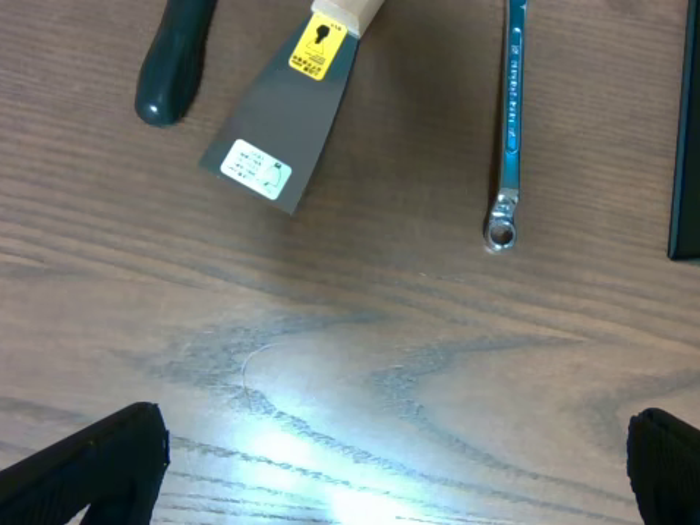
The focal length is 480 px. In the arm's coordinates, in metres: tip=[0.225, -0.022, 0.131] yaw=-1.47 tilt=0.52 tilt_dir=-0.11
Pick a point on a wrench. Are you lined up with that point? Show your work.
Wrench: pixel (501, 236)
Where the gripper would land: (362, 348)
Error right in the picture ~ 0.070 m
Error up in the picture ~ 0.056 m
Picture right, in the arm's axes = (cos(yaw), sin(yaw)) = (cos(-1.47), sin(-1.47)) = (0.101, -0.995)
Picture up, in the arm's axes = (-sin(yaw), cos(yaw)) = (0.995, 0.101)
Move = error right * picture right + error up * picture up = 0.070 * (0.101, -0.995) + 0.056 * (0.995, 0.101) = (0.063, -0.064) m
Target = tip + move = (0.225, -0.022) + (0.063, -0.064) = (0.288, -0.086) m
Length of the move = sqrt(0.063**2 + (-0.064)**2) = 0.090 m
Lined up (within 0.02 m)? 0.090 >= 0.02, so no
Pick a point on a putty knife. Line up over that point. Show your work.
Putty knife: pixel (267, 147)
Where the gripper would land: (362, 348)
Error right in the picture ~ -0.048 m
Error up in the picture ~ 0.096 m
Picture right, in the arm's axes = (cos(yaw), sin(yaw)) = (cos(-1.47), sin(-1.47)) = (0.101, -0.995)
Picture up, in the arm's axes = (-sin(yaw), cos(yaw)) = (0.995, 0.101)
Move = error right * picture right + error up * picture up = -0.048 * (0.101, -0.995) + 0.096 * (0.995, 0.101) = (0.091, 0.057) m
Target = tip + move = (0.225, -0.022) + (0.091, 0.057) = (0.316, 0.035) m
Length of the move = sqrt(0.091**2 + 0.057**2) = 0.107 m
Lined up before the move (within 0.02 m)? 0.107 >= 0.02, so no
